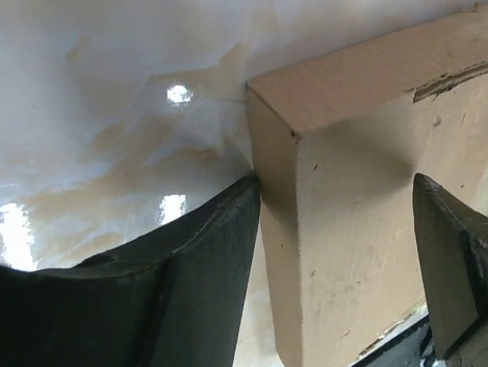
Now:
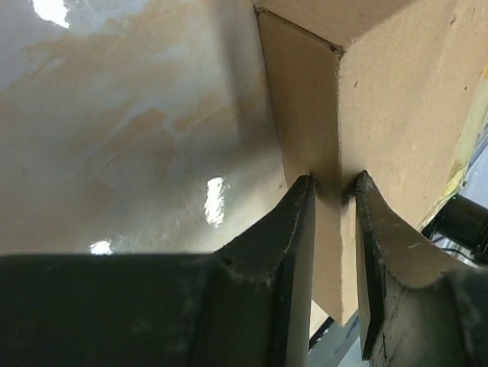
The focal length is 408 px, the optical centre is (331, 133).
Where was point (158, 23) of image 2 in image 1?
[117, 180]
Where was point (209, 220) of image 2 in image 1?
hidden
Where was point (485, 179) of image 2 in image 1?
out of view
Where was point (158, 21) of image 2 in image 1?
[118, 179]
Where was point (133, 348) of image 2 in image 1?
on the gripper
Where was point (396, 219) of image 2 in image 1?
on the gripper
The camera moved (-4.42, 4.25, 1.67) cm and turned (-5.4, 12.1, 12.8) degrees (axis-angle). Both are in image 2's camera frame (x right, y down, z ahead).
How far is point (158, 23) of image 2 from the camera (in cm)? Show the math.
Same point in image 1: (117, 180)
Lens distortion: small
Without the rotation = (117, 180) rotated by (5.4, -12.1, -12.8) degrees = (11, 208)
Shift in y = 208 - 23 = 185 px
Pixels from centre = 208 - 133 = 75 px
Depth = (focal length · move down - pixels from centre · move ahead) / shift = (408 · 4.25 - 75 · 1.67) / 185 = (1734 - 125.25) / 185 = 1608.75 / 185 = 8.7 cm
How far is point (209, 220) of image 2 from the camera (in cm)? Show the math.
Same point in image 1: hidden, so can't triangulate
Depth by eye ≈ 13.3 cm
